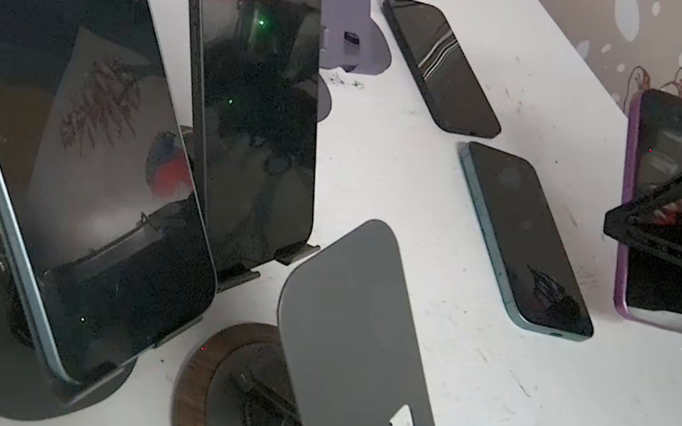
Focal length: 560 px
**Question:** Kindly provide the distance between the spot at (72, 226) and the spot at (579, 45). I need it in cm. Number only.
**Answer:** 79.2

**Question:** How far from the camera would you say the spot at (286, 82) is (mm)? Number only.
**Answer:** 256

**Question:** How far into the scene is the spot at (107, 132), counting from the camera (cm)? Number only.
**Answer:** 17.5

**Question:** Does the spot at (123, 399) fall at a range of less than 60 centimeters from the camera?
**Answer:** yep

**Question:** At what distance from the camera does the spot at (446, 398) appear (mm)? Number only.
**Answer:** 334

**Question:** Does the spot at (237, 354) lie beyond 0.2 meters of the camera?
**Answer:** yep

